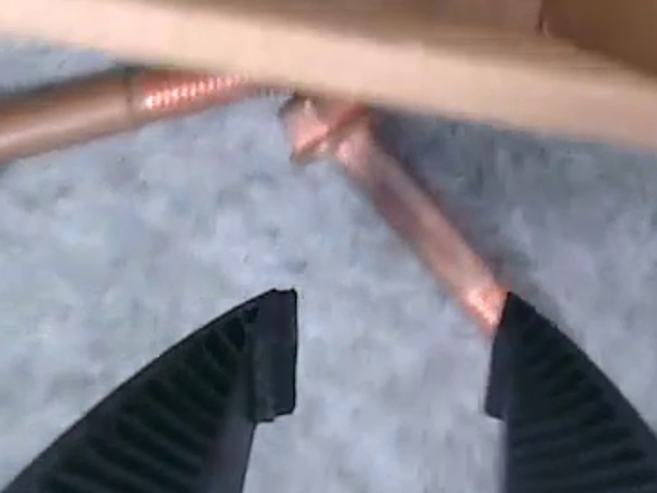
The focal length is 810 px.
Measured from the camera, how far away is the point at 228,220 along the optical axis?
15.1cm

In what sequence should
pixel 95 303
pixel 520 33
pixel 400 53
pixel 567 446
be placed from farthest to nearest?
pixel 95 303 > pixel 520 33 > pixel 567 446 > pixel 400 53

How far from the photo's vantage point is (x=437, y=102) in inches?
3.00

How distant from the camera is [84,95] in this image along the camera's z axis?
13.6 cm

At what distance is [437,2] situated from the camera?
0.452ft

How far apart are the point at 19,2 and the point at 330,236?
85 mm

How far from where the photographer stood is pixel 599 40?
0.376ft

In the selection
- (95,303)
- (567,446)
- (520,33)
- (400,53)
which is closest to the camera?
(400,53)

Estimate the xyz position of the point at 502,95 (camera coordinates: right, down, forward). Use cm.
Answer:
(1.6, -1.4, 7.6)

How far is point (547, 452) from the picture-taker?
0.315 ft

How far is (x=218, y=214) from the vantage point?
150 millimetres

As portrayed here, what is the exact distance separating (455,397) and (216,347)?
61mm

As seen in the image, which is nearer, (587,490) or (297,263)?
(587,490)

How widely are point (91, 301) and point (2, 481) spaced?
0.139 ft

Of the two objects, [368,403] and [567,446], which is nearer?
[567,446]

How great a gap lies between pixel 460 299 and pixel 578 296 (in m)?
0.024

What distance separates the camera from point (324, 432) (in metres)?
0.163

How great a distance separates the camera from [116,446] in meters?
0.098

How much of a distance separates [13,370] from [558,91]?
12.4 cm

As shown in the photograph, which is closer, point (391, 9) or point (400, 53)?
point (400, 53)

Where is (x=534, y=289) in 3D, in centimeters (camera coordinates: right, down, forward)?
(3.9, 0.8, 15.4)

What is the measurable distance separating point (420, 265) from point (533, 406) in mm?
52

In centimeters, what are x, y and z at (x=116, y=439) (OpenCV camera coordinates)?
(-2.5, 2.2, 9.9)
